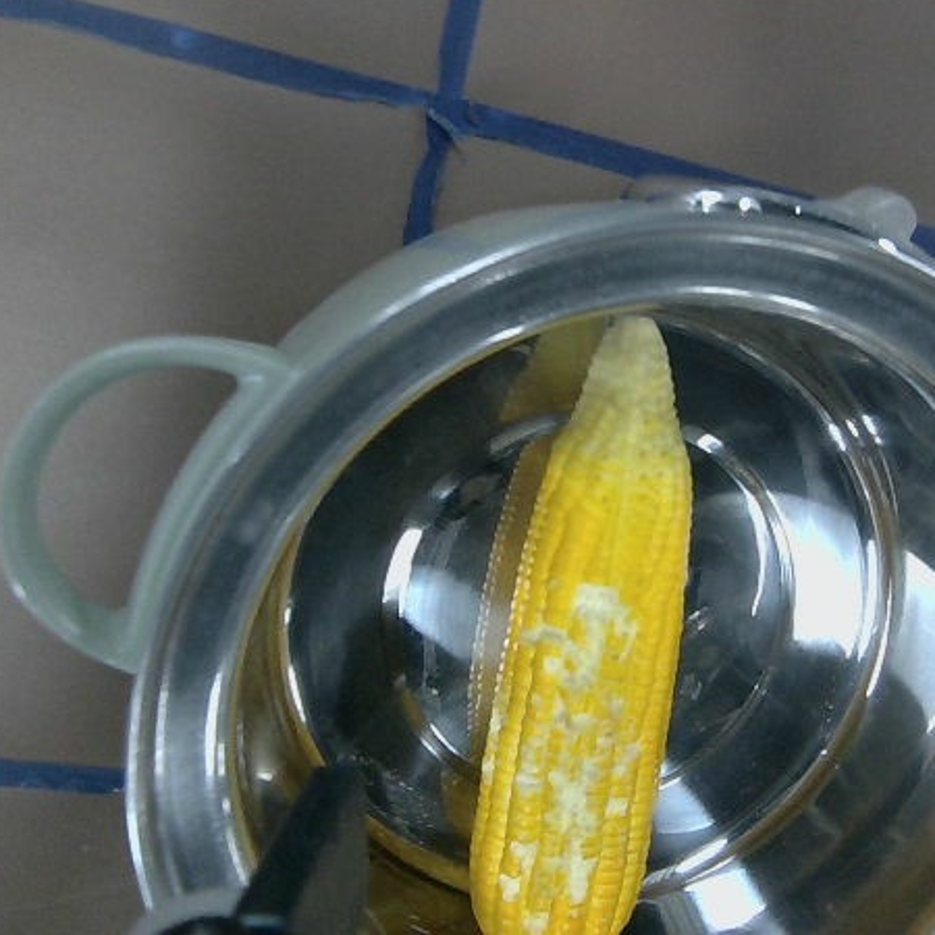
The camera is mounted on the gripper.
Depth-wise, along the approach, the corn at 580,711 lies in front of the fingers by 91 mm.
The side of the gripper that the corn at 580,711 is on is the left.
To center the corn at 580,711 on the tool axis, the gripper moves 12 mm to the left and 24 mm down.
